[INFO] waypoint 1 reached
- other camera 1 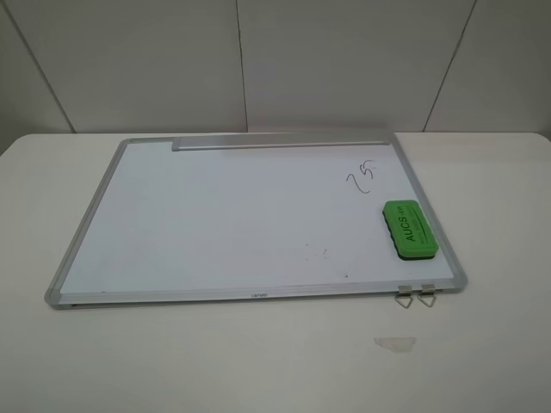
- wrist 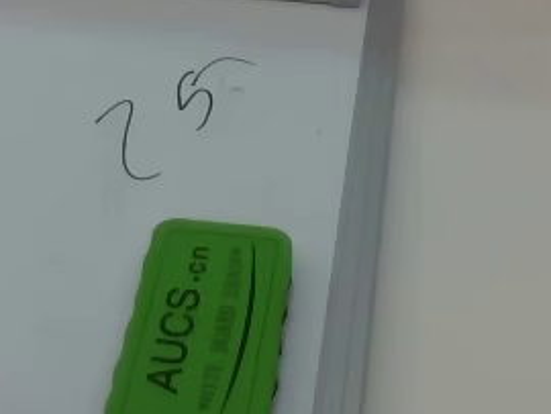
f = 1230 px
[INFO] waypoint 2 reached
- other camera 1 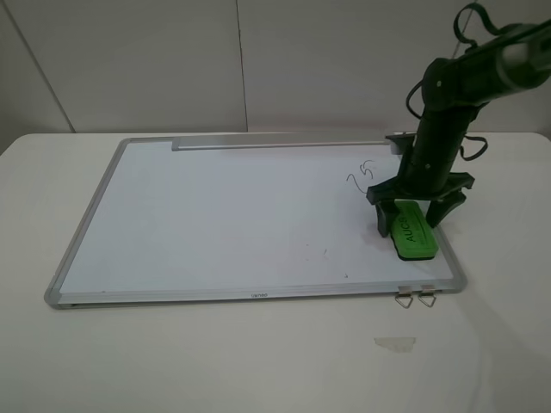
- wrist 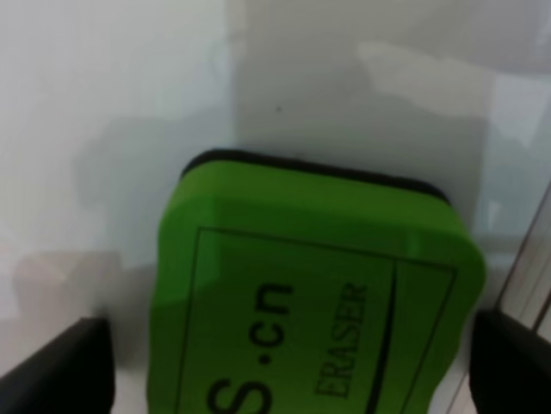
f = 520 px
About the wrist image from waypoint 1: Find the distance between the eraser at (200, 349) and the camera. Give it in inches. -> 17.6
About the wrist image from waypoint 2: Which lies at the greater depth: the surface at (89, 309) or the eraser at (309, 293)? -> surface at (89, 309)
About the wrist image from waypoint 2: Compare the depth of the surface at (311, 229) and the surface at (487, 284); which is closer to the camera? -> surface at (311, 229)
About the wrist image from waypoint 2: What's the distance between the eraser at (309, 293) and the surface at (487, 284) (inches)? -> 1.7
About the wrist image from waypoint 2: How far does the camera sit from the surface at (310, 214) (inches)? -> 3.3
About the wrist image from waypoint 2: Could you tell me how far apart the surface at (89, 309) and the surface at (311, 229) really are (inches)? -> 2.5
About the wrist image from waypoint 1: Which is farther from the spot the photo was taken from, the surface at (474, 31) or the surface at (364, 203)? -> surface at (474, 31)
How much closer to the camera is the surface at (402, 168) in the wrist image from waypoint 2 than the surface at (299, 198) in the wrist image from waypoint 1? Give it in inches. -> 17.3
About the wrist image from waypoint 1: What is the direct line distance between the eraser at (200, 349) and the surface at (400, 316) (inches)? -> 3.6
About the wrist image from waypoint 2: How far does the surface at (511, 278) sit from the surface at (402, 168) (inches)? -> 1.4
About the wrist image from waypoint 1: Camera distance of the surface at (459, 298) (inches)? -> 19.8
